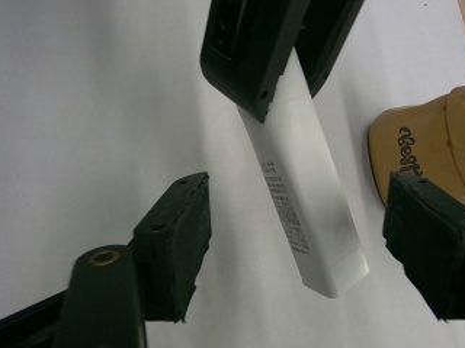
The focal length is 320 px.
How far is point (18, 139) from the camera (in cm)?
11.7
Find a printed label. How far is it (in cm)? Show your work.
Location: (288, 213)
Edge pixels: (266, 162), (302, 253)
Size in the image = √((302 - 266)² + (253 - 162)²) = 98 px
Physical size ≈ 3.4 cm
Distance = focal length × physical size / size in the image = 320 × 3.4 / 98 = 11.1 cm
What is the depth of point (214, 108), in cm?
16.8
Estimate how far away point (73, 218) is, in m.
0.120
